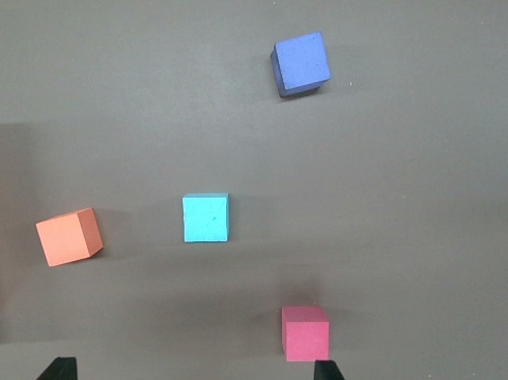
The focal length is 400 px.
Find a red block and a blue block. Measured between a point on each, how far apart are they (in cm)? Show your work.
Red block: pixel (306, 325), depth ≈ 55.2 cm
Blue block: pixel (301, 69), depth ≈ 50.3 cm
Gap across the image ≈ 33.5 cm
Depth gap = 55.2 - 50.3 = 4.9 cm
Distance = √(gap across the image² + depth gap²) = √(33.5² + 4.9²) = 33.9 cm
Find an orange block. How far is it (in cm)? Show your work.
Position in the image: (71, 238)
Edge pixels: (43, 245), (97, 230)
Size in the image = √((97 - 43)² + (245 - 230)²) = 56 px
Actual size ≈ 7.6 cm
Distance = focal length · actual size / size in the image = 400 · 7.6 / 56 = 54.3 cm
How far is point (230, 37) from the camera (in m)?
0.552
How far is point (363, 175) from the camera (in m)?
0.576
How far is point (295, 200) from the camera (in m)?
0.584
